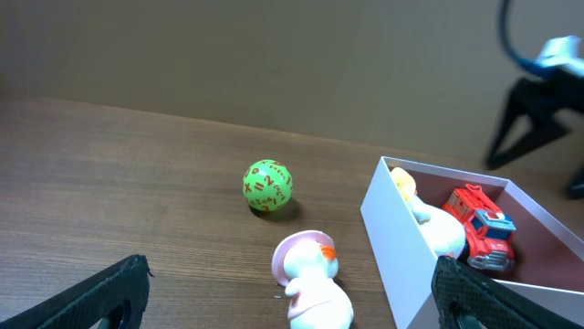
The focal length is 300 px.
Query: Relative to the gripper, is the red toy truck on the left? (yes/no)
Result: No.
Query: remaining gripper advance to the green ball (centimetres)?
Result: 23.5cm.
Query: Given the gripper's current pointing direction, how far ahead of the fingertips is the red toy truck (centimetres)?
Result: 20.8cm.
